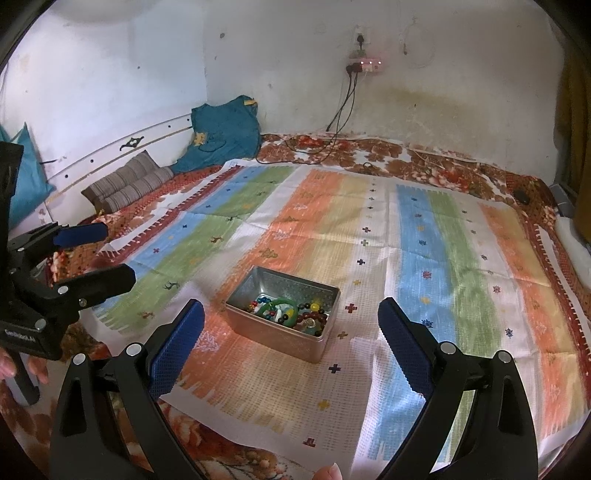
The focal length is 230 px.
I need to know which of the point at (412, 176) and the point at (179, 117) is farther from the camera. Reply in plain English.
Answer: The point at (179, 117), by depth.
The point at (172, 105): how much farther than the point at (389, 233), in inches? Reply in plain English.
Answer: About 18.4 inches.
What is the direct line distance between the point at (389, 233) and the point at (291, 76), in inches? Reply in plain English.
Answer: It comes to 38.3 inches.
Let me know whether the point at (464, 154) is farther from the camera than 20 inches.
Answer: yes
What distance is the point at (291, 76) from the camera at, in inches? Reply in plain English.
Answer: 37.4 inches from the camera.
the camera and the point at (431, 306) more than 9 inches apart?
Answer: yes
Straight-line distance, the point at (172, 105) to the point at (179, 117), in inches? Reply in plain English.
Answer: ~3.7 inches
